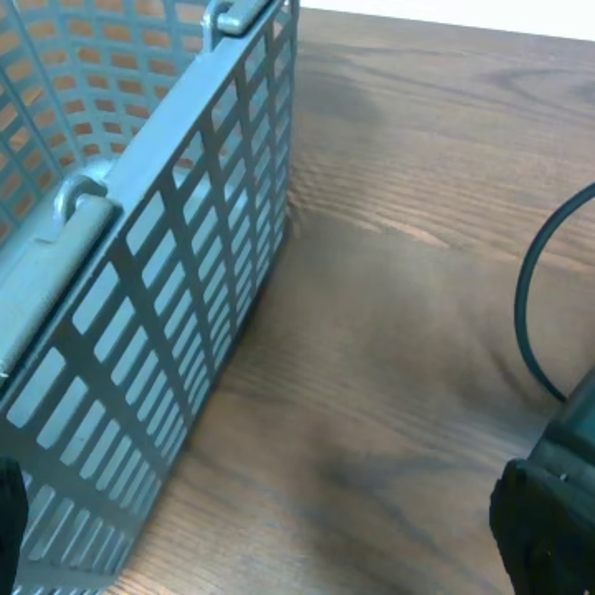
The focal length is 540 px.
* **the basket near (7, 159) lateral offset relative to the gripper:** 20.8 centimetres left.
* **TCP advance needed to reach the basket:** 38.1 centimetres.
